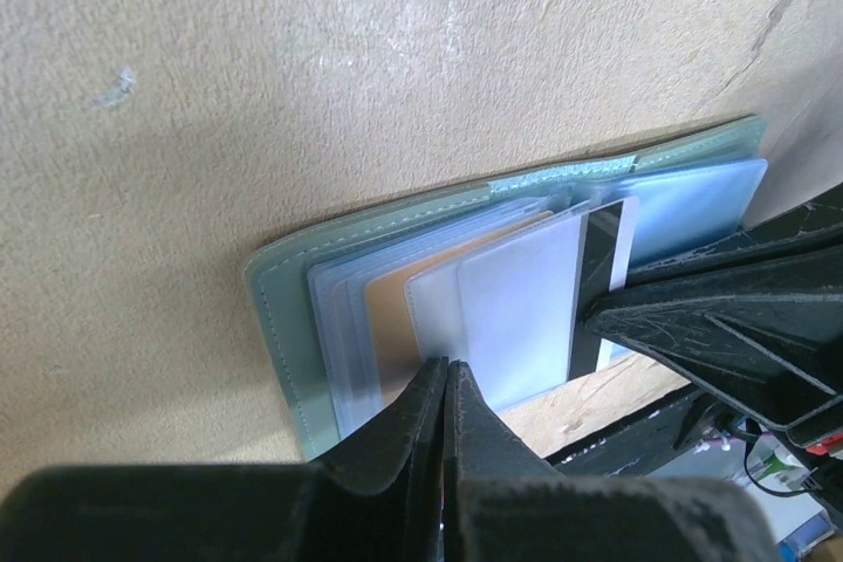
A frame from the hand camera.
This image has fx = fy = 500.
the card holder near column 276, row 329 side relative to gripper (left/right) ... Left.
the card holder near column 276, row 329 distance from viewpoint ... 115 millimeters.
